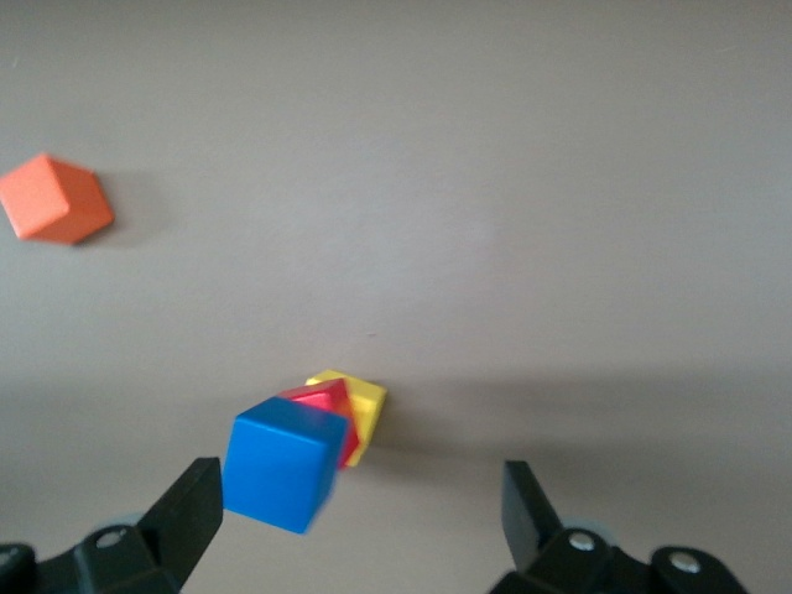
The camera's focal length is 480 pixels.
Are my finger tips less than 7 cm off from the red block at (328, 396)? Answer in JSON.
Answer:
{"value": false}
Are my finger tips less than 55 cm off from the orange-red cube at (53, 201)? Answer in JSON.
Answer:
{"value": true}
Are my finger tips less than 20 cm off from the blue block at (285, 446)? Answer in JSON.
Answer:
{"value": true}
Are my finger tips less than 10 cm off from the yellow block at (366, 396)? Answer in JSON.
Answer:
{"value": false}
